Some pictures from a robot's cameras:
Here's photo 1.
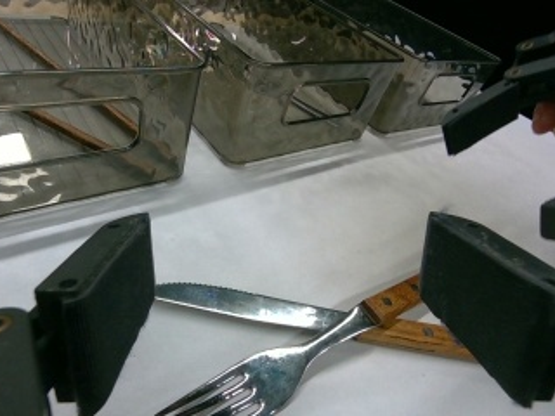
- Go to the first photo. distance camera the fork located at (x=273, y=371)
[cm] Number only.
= 16.0
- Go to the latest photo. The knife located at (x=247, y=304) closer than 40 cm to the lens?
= yes
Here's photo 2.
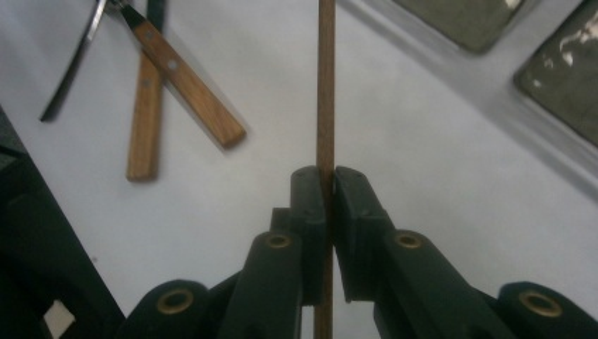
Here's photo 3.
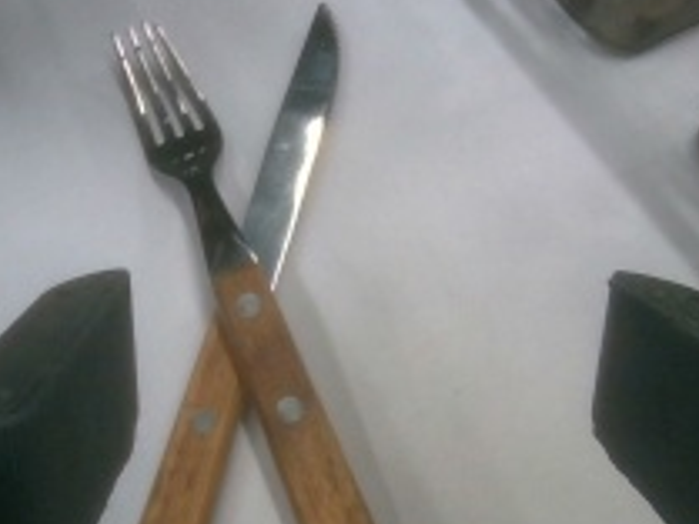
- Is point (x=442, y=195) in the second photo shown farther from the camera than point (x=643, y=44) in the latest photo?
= no
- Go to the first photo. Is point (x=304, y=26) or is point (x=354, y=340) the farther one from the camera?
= point (x=304, y=26)
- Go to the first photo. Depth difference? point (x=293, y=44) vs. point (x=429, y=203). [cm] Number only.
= 10.1
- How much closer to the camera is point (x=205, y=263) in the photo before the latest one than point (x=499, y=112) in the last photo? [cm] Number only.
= 6.2
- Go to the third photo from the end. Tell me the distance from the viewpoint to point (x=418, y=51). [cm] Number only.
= 46.8
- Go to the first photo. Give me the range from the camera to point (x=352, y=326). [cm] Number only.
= 17.6
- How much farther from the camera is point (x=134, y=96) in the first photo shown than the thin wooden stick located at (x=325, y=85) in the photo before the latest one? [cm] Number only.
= 8.7
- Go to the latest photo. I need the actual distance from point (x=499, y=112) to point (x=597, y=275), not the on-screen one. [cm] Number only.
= 6.0
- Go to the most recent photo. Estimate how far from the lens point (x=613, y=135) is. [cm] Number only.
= 21.7
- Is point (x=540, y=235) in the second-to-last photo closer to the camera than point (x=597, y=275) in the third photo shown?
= yes
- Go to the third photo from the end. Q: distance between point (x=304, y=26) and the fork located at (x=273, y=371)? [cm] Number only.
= 34.4
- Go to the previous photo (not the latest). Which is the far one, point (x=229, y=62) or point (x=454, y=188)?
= point (x=229, y=62)
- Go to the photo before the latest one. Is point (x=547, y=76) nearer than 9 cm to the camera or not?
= no
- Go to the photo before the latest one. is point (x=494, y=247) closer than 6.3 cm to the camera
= no
